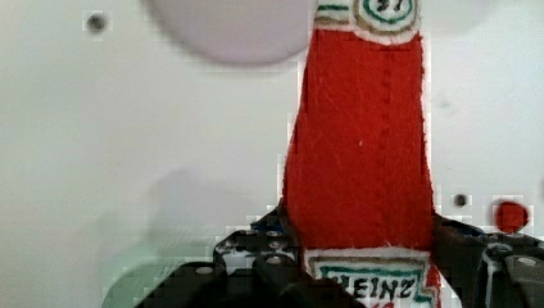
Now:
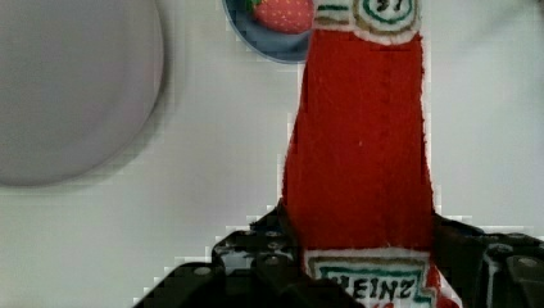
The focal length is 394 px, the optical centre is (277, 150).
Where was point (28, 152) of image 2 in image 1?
out of view
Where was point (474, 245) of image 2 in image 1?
on the gripper
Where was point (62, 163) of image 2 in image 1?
out of view
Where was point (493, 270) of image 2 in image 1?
on the gripper
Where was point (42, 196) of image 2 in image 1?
out of view
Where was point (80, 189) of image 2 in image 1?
out of view
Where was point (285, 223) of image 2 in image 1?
on the gripper
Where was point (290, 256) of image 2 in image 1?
on the gripper
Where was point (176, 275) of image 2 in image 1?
on the gripper
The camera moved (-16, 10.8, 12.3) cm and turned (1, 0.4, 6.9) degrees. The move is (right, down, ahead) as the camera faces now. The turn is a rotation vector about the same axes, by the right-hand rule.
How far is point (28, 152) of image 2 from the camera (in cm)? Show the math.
In image 1: out of view, so can't triangulate
Depth ≈ 32.0 cm
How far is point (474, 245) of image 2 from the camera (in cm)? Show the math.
In image 1: it moves with the camera, so can't triangulate
Depth ≈ 12.5 cm
